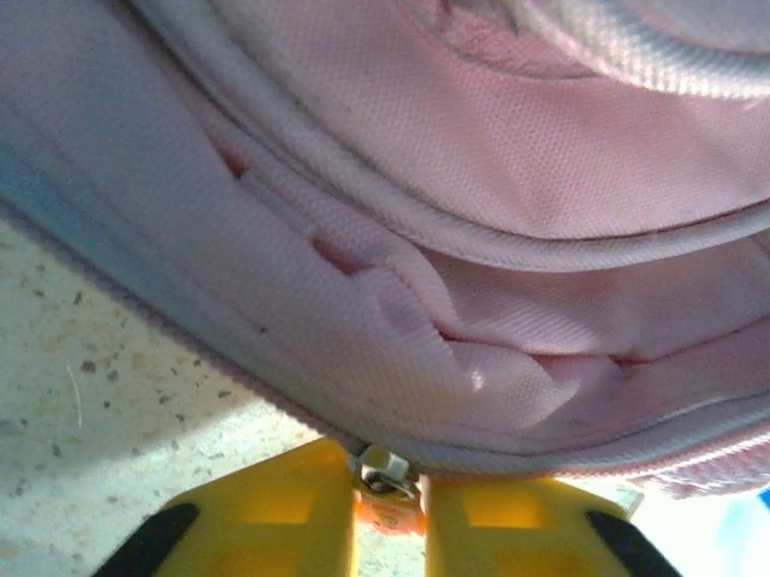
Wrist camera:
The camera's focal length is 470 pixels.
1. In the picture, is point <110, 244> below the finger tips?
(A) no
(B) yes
A
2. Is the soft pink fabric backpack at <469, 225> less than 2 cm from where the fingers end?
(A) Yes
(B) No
B
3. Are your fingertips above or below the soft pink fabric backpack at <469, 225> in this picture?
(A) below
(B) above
A
